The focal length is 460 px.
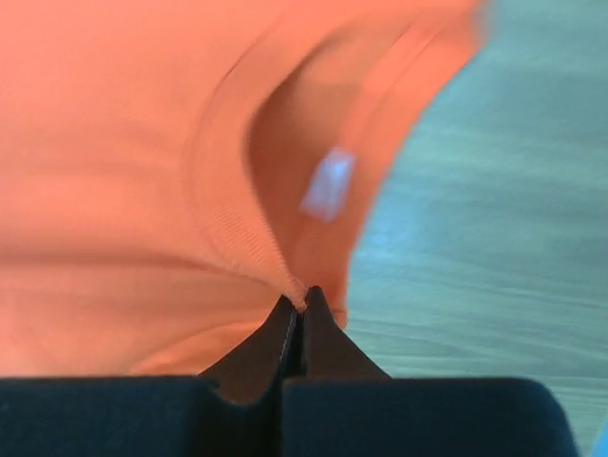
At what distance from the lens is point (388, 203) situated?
23.2 centimetres

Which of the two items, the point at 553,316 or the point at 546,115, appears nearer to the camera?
the point at 546,115

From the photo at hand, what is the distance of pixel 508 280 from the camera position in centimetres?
24.4

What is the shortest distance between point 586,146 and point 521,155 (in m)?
0.03

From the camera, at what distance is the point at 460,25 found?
203mm

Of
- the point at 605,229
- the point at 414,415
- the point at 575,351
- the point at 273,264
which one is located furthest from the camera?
the point at 575,351

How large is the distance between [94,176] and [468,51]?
0.18 m

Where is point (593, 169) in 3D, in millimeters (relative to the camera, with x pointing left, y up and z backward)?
(-144, 29, -222)

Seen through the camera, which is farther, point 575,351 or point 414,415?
point 575,351

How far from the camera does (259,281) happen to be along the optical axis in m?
0.23

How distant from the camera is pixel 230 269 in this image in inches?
9.01

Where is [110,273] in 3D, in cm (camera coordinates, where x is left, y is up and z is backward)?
(9.9, -2.3, -23.7)

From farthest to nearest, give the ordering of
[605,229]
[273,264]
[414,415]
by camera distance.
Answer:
[605,229], [273,264], [414,415]

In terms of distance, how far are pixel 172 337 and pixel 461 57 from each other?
20.1 cm

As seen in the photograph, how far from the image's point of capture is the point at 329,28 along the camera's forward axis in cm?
20.4

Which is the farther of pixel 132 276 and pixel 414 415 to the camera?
pixel 132 276

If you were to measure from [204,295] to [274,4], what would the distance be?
14.2cm

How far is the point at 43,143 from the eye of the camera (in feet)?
0.72

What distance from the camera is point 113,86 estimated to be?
8.37 inches

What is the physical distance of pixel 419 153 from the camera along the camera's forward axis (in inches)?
8.79

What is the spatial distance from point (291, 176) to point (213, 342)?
0.10m

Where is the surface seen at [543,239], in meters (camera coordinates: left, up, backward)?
(-0.125, -0.006, -0.235)

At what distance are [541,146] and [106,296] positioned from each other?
0.23 meters
